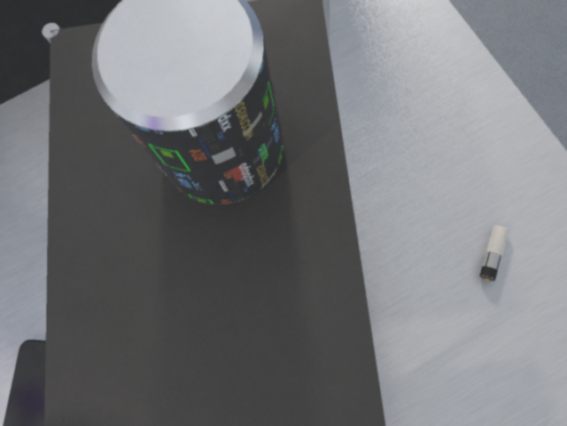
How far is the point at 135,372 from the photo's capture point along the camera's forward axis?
30.5 cm

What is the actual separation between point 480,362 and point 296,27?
333mm

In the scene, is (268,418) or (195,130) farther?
(268,418)

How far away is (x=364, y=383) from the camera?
293 millimetres

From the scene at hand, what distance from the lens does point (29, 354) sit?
1.719 ft

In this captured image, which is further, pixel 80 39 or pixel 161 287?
pixel 80 39

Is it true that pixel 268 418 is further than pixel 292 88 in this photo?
No

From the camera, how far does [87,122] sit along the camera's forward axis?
0.35 metres

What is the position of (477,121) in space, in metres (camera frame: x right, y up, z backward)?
(0.195, 0.092, -0.561)

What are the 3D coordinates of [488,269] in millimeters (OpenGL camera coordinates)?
(186, -51, -505)

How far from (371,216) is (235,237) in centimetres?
24.8

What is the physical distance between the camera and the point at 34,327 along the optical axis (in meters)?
0.54

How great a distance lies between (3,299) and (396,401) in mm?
388

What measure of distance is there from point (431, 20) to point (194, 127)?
0.45 m

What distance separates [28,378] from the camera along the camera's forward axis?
20.38 inches

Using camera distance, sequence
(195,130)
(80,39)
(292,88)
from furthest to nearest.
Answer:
(80,39)
(292,88)
(195,130)

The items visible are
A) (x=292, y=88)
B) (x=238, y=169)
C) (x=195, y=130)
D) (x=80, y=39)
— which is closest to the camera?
(x=195, y=130)

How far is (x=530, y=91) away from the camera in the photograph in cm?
148.1

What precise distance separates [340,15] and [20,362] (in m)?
0.48

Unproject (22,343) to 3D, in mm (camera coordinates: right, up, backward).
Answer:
(-247, -124, -527)

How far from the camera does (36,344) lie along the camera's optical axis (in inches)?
20.70

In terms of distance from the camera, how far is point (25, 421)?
50.7cm

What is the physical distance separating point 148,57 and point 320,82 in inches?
5.45
